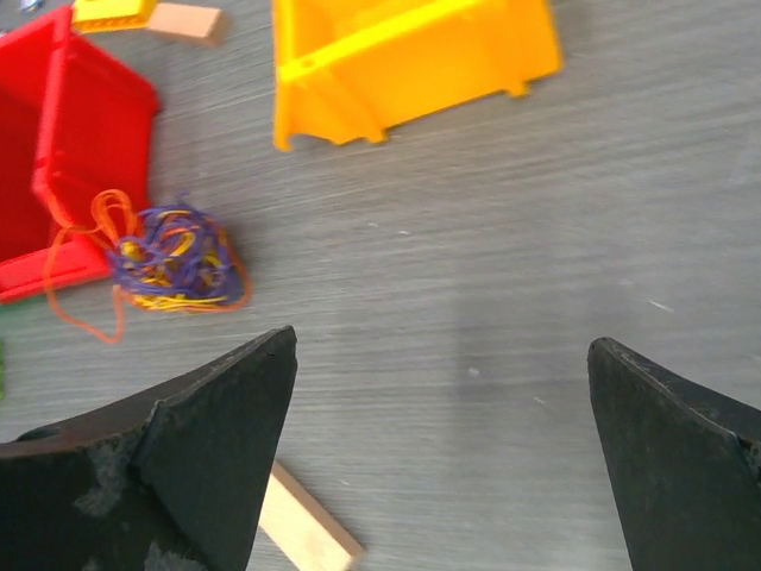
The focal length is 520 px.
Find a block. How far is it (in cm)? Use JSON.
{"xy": [318, 546], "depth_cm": 25.4}
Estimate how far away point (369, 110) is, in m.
0.292
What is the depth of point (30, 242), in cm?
39.6
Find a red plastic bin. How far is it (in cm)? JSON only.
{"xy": [51, 110], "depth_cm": 32.1}
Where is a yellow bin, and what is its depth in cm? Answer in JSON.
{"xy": [384, 60], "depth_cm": 25.3}
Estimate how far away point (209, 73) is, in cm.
39.7
